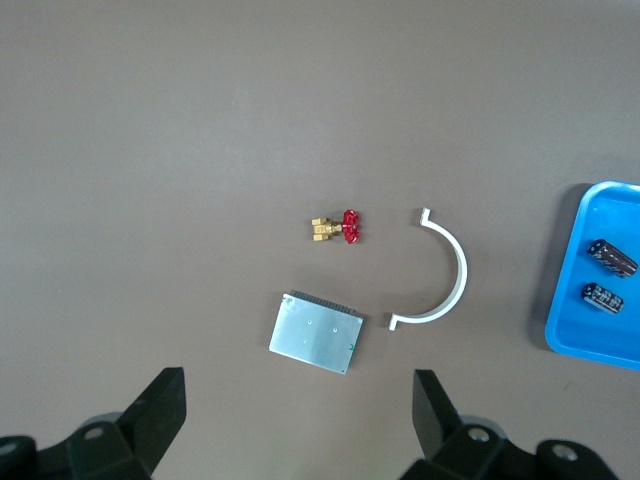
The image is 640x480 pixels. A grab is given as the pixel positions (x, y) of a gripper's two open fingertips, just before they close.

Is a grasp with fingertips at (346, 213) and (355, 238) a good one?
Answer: No

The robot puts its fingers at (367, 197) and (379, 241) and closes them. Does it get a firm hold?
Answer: No

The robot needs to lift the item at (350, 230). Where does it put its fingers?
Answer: [[337, 225], [364, 225]]

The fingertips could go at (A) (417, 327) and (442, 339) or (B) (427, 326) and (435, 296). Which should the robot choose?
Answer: B

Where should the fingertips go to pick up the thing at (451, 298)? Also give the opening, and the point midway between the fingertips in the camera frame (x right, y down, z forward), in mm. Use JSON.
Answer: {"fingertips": [[448, 280], [468, 285]], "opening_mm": 31, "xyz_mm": [213, 61, 608]}

